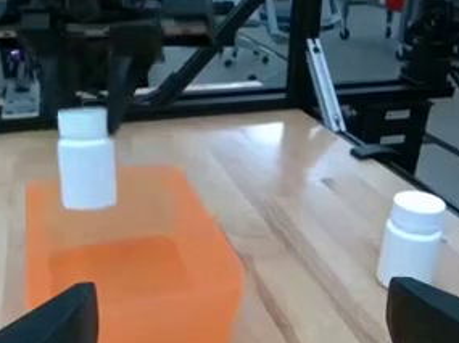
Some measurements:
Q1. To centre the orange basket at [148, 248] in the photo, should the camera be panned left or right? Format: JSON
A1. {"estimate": "left"}

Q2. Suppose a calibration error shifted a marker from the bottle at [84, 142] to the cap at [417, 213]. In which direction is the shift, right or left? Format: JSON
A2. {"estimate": "right"}

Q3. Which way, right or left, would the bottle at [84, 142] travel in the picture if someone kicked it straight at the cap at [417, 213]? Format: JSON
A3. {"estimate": "right"}

